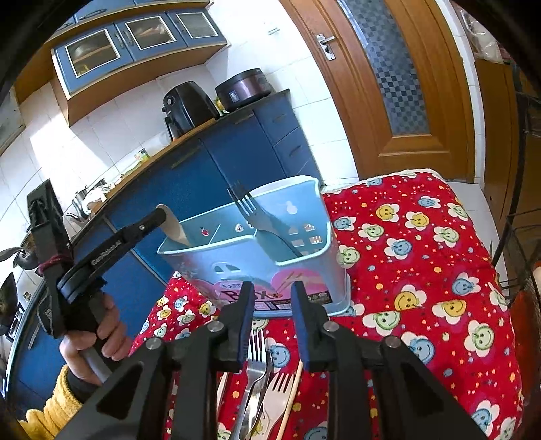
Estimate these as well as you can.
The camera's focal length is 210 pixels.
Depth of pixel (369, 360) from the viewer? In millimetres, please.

Somewhere near 61 mm.

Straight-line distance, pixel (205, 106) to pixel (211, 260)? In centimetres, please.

Somewhere around 101.5 cm.

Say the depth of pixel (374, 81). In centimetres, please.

I'd say 80.4 cm.

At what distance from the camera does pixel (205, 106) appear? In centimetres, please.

Depth: 88.2 cm.

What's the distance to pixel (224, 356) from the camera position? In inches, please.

I'd estimate 2.6 in.

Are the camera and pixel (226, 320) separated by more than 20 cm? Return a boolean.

false

